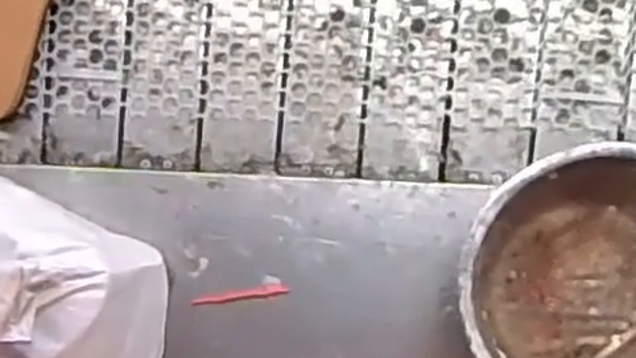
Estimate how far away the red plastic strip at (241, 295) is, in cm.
66.8
